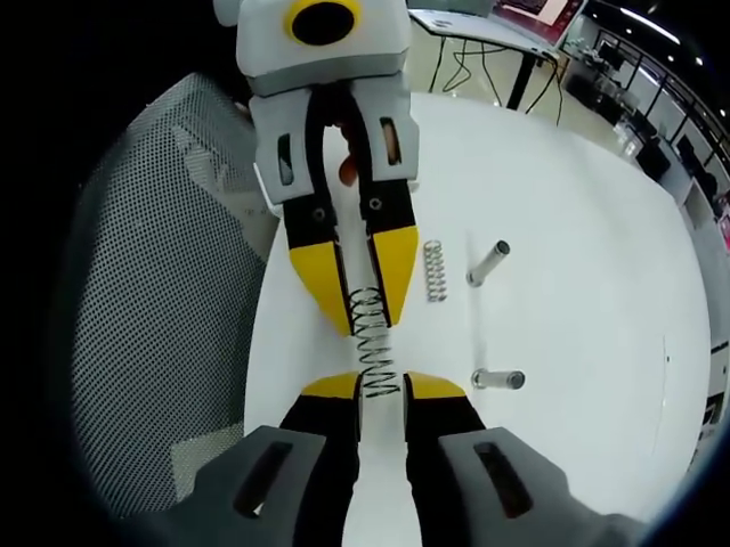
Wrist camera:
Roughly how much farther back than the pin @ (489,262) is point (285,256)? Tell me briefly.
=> Roughly 50mm.
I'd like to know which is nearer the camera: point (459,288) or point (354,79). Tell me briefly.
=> Point (354,79), it seems.
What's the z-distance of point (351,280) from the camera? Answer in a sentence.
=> I'd estimate 201mm.
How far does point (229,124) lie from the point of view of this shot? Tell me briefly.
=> 172mm from the camera.
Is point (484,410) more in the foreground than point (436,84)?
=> Yes
